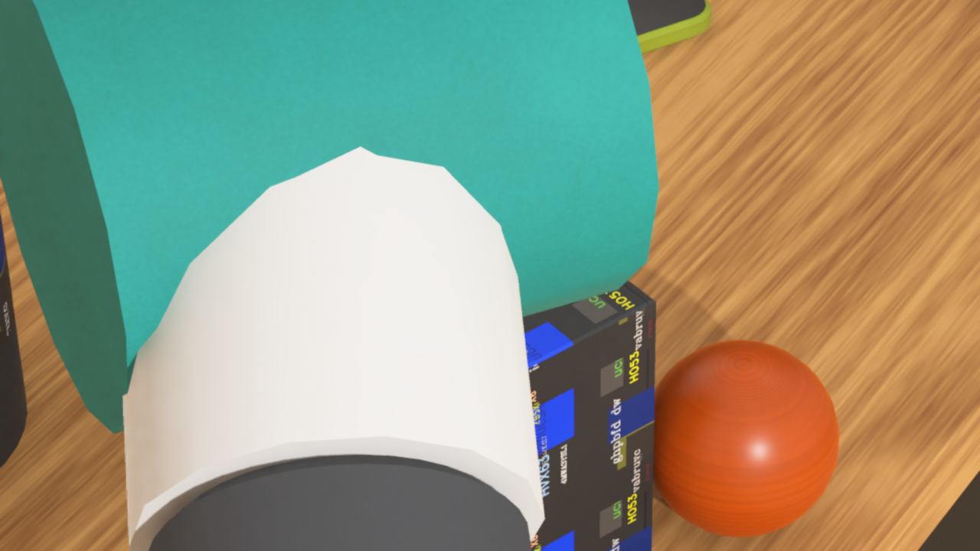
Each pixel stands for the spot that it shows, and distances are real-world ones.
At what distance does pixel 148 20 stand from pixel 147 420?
0.183 feet

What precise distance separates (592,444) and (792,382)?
0.06 meters

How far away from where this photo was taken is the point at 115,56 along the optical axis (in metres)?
0.47

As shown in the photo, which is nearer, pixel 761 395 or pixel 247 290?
pixel 247 290

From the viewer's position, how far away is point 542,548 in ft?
3.07

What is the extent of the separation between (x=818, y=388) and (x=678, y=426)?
43mm

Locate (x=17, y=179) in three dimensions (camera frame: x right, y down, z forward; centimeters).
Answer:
(-7.3, -1.5, 51.8)

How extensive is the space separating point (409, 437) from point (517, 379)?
2.8cm

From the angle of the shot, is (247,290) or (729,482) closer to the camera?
(247,290)

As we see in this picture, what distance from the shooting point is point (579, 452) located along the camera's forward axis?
0.93m

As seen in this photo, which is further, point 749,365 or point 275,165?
point 749,365

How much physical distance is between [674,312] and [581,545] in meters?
0.13

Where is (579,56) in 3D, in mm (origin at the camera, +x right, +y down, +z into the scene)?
(13, -32, 483)

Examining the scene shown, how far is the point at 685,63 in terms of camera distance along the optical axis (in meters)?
1.16

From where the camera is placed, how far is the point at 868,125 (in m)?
1.13

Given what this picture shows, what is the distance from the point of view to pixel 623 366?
91.7cm

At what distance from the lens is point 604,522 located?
37.37 inches

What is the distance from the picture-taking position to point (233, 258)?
466 millimetres

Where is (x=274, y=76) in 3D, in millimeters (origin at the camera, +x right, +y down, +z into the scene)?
(-30, -28, 470)

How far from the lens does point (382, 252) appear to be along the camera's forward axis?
0.47 m

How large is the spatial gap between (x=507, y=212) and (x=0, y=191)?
64.7 centimetres
